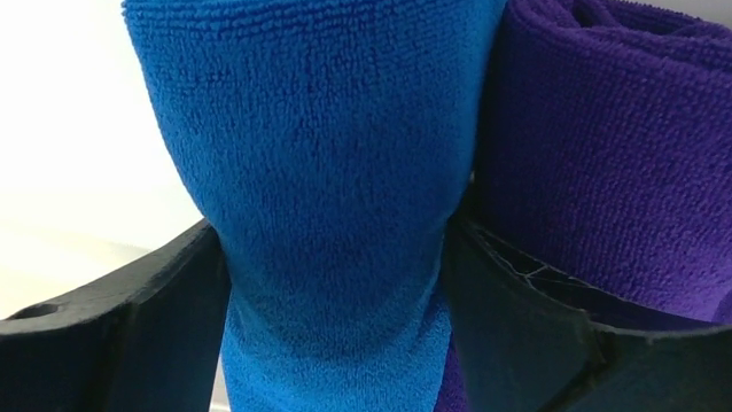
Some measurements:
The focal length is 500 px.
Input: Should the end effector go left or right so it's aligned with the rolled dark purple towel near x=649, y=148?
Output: right
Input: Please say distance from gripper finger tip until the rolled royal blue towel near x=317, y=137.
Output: around 5.8 centimeters
